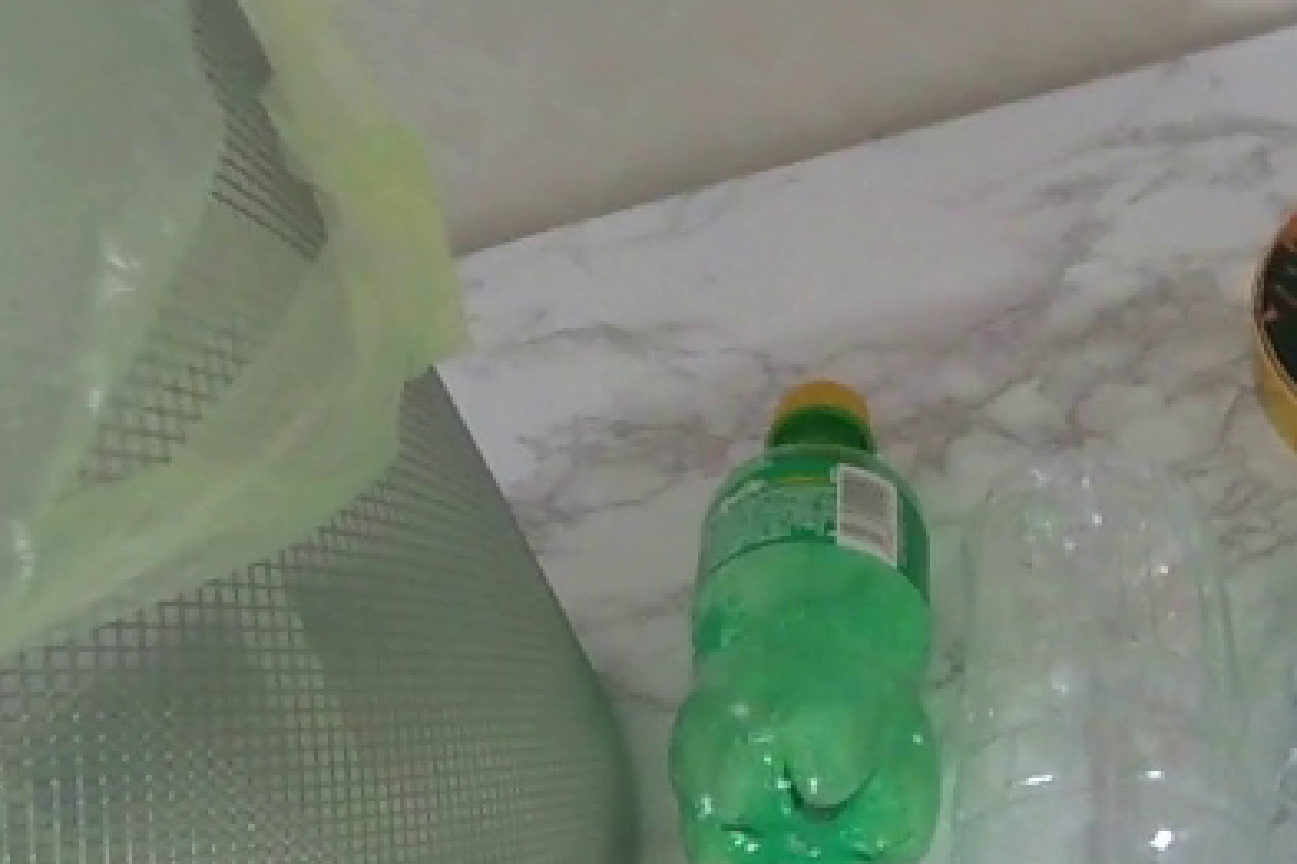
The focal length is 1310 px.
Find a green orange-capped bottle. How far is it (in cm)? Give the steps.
Location: (812, 667)
Edges: (693, 656), (931, 643)
Size in pixels = √((931 − 693)² + (656 − 643)²) = 238 px
Physical size ≈ 5.9 cm
Distance = focal length × physical size ÷ size in pixels = 1310 × 5.9 ÷ 238 = 32.5 cm
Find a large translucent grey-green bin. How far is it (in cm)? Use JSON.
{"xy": [299, 782], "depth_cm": 21.8}
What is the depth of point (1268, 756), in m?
0.30
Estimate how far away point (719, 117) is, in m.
0.54
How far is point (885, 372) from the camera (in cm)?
43.8
